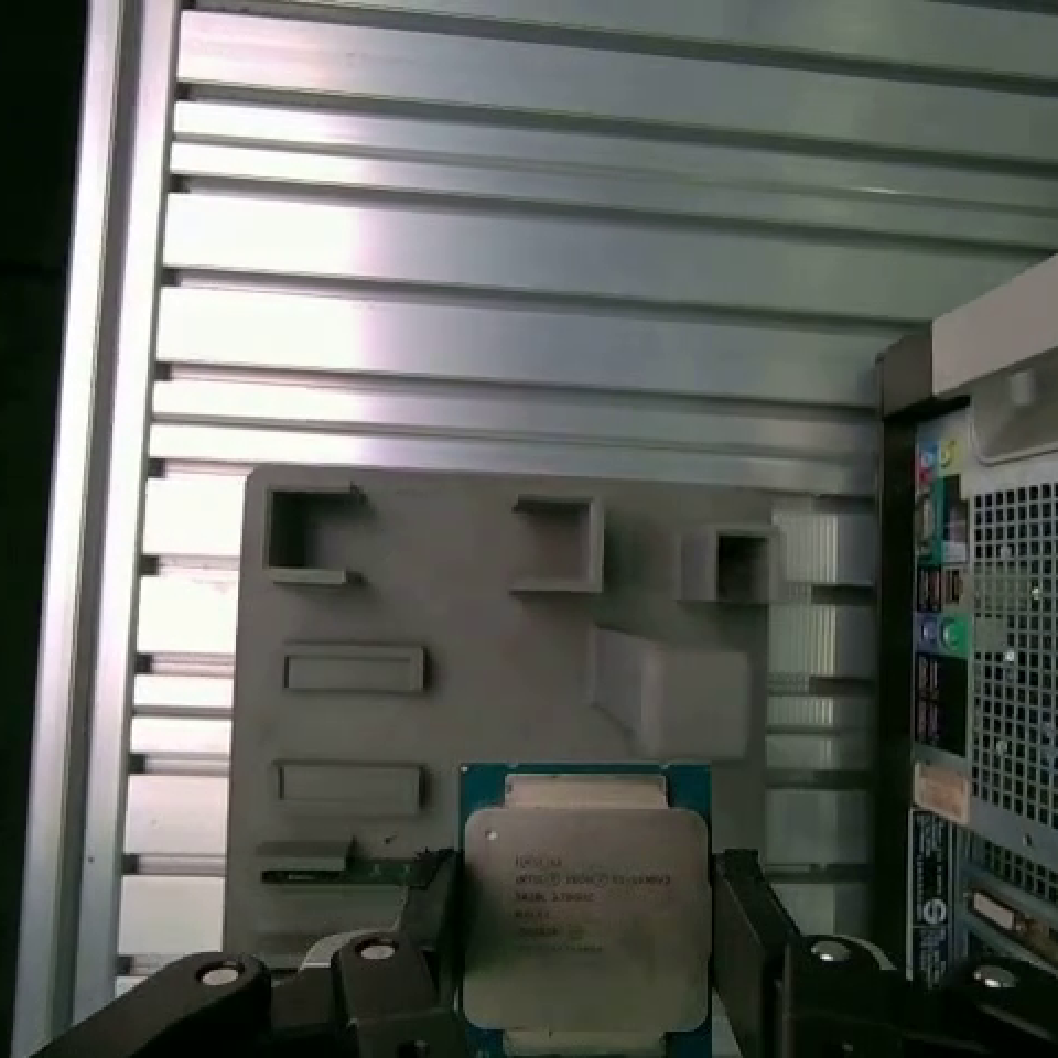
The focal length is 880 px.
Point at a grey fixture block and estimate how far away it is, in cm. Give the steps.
Position in the image: (318, 666)
Edge pixels: (285, 666), (424, 670)
Span in pixels = √((424 − 285)² + (670 − 666)²) = 139 px
Real span ≈ 5.3 cm
Distance from the camera = focal length × real span ÷ span in pixels = 880 × 5.3 ÷ 139 = 33.6 cm
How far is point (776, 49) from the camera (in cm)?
38.3
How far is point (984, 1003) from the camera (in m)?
0.10
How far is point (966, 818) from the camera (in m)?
0.31
